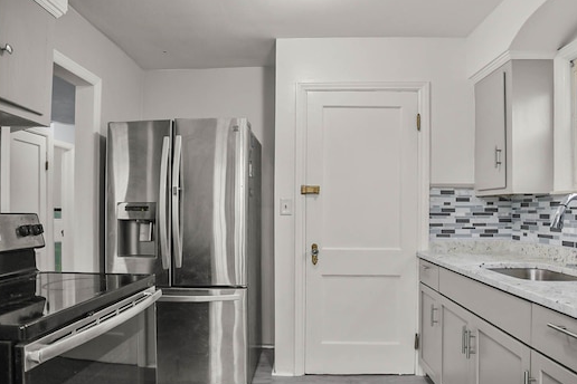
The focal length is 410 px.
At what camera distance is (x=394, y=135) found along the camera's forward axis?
280cm

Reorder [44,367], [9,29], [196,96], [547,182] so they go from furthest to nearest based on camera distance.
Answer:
[196,96] → [547,182] → [9,29] → [44,367]

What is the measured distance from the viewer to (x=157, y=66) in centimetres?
347

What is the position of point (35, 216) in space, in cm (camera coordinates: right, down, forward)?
(-99, 10, 165)

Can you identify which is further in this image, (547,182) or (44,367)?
(547,182)

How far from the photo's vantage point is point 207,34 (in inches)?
112

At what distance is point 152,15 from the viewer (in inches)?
102

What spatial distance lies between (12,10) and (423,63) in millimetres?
2311

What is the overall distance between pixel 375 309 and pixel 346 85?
5.14ft

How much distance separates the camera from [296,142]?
2.83 meters

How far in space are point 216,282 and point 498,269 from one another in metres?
1.64

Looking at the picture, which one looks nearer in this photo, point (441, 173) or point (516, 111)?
point (516, 111)

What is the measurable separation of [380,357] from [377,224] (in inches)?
36.1

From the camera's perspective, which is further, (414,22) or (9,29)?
(414,22)

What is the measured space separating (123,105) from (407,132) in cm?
213

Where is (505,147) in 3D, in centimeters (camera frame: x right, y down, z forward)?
(130, -26, 236)

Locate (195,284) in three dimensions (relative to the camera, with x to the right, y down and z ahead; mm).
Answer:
(-578, 576, 2549)

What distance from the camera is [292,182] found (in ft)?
9.29

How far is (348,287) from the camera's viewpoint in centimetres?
277

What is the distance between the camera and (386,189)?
9.11ft

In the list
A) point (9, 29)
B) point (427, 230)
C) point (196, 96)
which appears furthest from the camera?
point (196, 96)

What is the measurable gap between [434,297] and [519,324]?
0.99 meters

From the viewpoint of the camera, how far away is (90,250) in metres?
2.75
